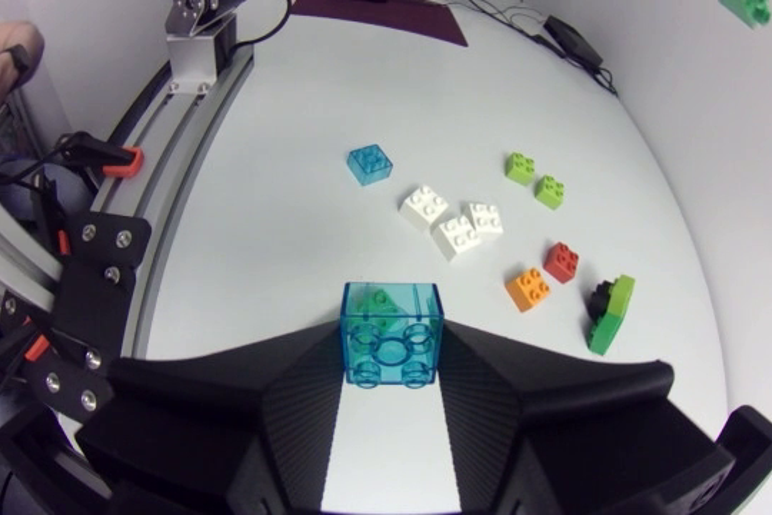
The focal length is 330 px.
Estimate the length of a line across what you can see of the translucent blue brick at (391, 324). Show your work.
True size ~ 3.2 cm
Edge pixels: (391, 283), (391, 384)
Size in the image = 384 - 283 = 101 px
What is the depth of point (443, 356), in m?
0.090
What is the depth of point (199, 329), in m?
0.206
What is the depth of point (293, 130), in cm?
32.1
